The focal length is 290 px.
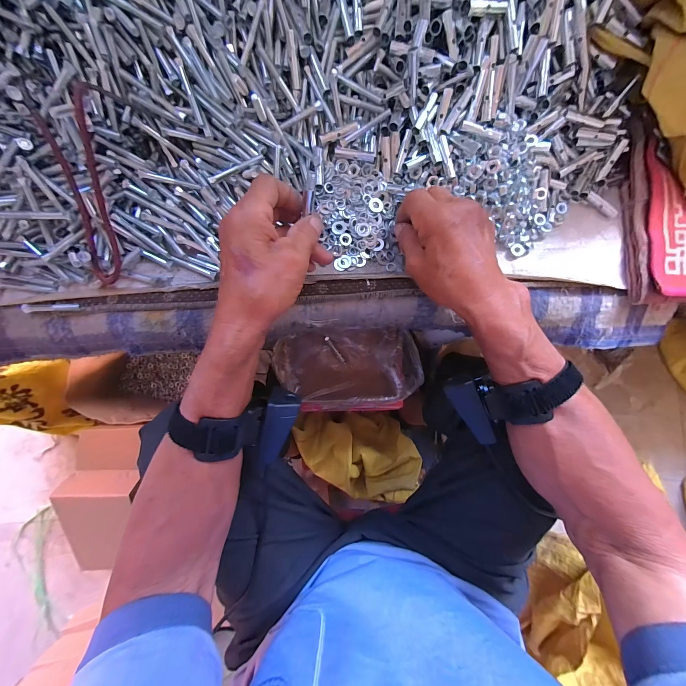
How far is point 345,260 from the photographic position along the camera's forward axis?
0.317 m

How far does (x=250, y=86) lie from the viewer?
280 mm

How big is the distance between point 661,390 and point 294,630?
1150 mm

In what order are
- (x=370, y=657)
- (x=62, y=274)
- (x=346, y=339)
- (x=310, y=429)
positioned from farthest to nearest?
1. (x=310, y=429)
2. (x=346, y=339)
3. (x=62, y=274)
4. (x=370, y=657)

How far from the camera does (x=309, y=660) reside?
238 mm

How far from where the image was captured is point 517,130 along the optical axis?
303 millimetres

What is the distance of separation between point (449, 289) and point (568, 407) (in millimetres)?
136

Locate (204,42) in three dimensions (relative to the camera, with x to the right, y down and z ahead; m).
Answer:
(-0.128, -0.278, 0.266)

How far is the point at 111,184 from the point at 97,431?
1.591 feet

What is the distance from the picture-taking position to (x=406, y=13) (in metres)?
0.276

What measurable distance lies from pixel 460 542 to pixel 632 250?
409 millimetres

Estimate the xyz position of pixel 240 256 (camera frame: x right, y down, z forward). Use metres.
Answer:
(-0.075, -0.063, 0.209)

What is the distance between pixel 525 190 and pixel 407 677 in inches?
18.19

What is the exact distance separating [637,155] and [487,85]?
19.8 centimetres

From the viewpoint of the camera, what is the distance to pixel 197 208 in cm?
30.4

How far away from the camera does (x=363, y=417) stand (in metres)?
0.714

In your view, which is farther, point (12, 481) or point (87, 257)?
point (12, 481)

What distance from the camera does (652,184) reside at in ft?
1.048

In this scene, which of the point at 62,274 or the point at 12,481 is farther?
the point at 12,481

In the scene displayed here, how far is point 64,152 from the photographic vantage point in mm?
262

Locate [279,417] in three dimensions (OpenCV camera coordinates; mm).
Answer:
(-57, 66, 257)

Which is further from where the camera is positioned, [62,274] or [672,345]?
[672,345]

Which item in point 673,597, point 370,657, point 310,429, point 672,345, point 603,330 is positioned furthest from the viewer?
point 672,345
